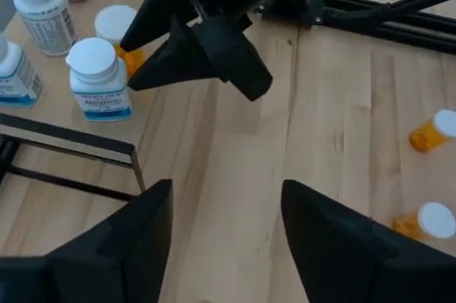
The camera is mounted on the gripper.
**Question:** which way does the white bottle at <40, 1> need to move to get to the white round cap at <437, 221>? left or right?
**Answer:** Right

**Question:** To drag the white bottle across to the white round cap at <437, 221>, does it go up or down in the image?
**Answer:** Down

**Question:** Is the white round cap at <437, 221> small enough across to fit between gripper fingers set to 20 mm? True or false?
**Answer:** False

